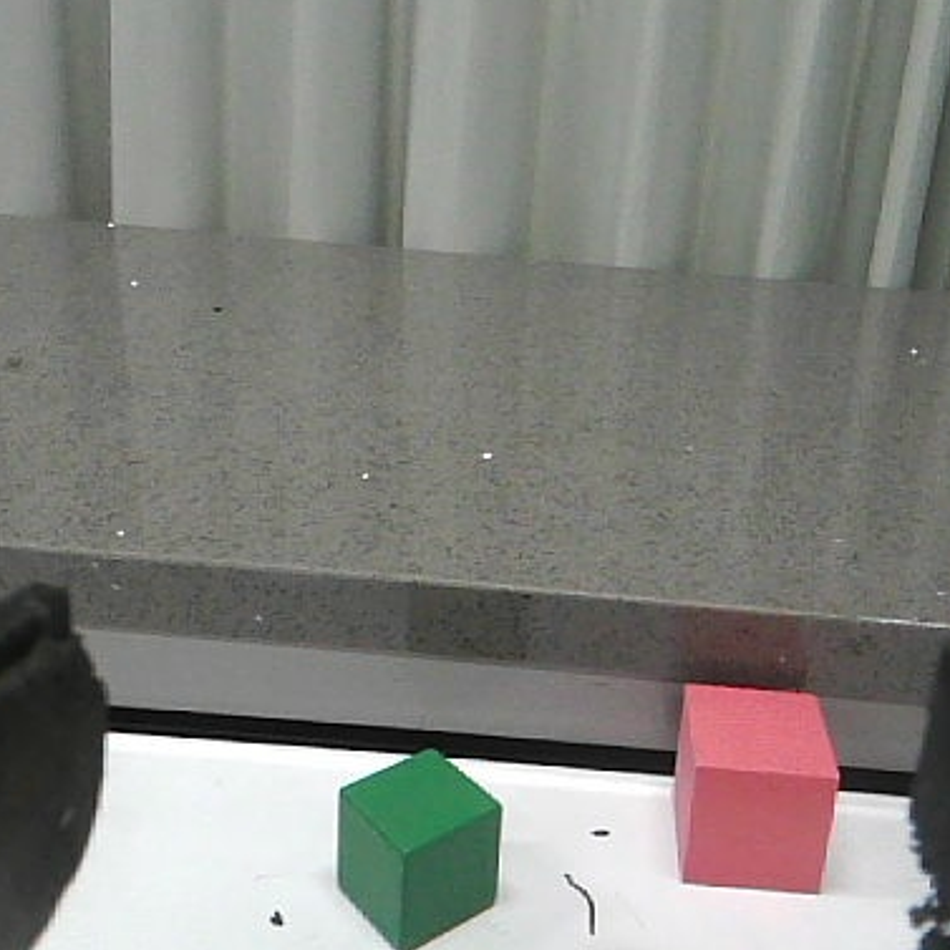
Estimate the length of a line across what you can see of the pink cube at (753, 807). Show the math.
Physical span ~ 8.2 cm
Endpoints: (748, 884), (763, 691)
Apparent span = sqrt((763 - 748)**2 + (884 - 691)**2) = 194 px
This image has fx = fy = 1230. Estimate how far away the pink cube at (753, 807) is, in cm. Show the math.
Distance from the camera = focal length * physical span / apparent span = 1230 * 8.2 / 194 = 52.0 cm
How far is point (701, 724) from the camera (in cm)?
53.8
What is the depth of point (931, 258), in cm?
120.3
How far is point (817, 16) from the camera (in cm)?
109.3
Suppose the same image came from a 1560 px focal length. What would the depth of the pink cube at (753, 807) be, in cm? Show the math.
Distance from the camera = focal length * physical span / apparent span = 1560 * 8.2 / 194 = 65.9 cm
